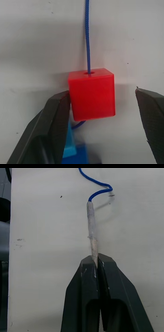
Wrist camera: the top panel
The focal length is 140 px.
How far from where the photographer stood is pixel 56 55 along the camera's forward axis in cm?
10.3

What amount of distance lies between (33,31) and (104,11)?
52 millimetres

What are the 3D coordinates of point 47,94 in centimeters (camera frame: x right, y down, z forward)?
(-2.8, 1.0, 11.1)

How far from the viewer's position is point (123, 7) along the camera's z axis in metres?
0.09

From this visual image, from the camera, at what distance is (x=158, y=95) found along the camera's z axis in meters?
0.08

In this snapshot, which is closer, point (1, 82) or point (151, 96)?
point (151, 96)

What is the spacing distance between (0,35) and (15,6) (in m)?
0.02

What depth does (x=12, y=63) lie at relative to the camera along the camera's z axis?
0.335 feet

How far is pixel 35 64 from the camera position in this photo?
0.10 meters

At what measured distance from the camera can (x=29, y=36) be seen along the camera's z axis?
0.10 m

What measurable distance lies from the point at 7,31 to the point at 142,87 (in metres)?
0.11

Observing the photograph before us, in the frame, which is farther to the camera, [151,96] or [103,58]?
[103,58]

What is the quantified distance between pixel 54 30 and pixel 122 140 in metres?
0.11

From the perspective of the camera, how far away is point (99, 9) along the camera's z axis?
0.310ft

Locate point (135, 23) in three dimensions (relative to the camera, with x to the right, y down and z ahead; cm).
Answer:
(4.0, -4.4, 9.9)

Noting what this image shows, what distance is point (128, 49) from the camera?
104 millimetres

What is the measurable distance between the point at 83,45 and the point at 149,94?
5.8 cm

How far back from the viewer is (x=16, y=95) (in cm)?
11.0

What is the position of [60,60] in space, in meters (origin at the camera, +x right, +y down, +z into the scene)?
(-0.016, -0.017, 0.104)

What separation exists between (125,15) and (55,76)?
7.0 cm
